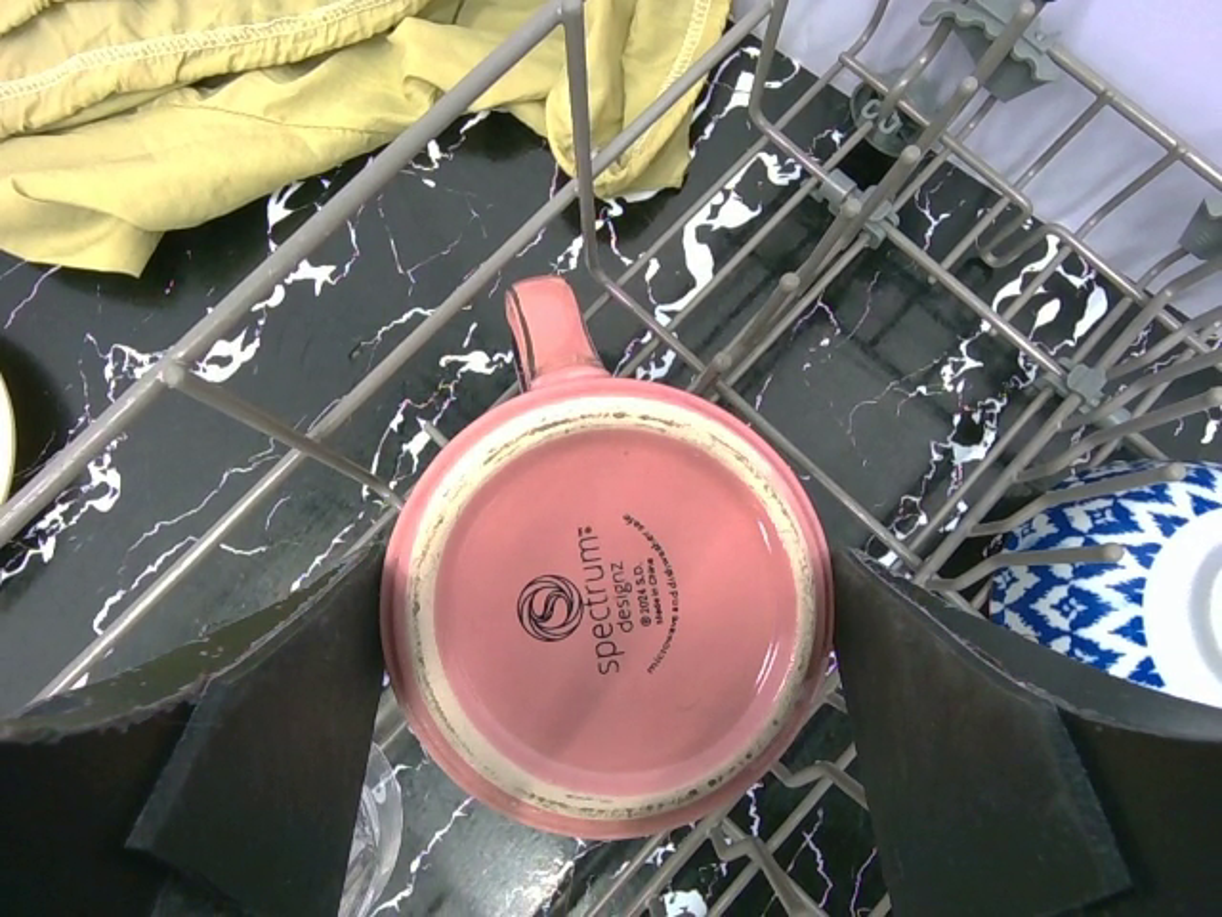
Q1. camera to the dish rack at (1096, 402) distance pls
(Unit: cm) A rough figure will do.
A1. 26

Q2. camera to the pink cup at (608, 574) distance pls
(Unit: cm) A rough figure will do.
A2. 14

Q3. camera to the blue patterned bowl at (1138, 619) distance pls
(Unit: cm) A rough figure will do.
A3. 21

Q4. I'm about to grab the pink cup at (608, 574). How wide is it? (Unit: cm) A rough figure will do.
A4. 8

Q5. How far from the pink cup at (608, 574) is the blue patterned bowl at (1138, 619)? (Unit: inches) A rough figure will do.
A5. 7

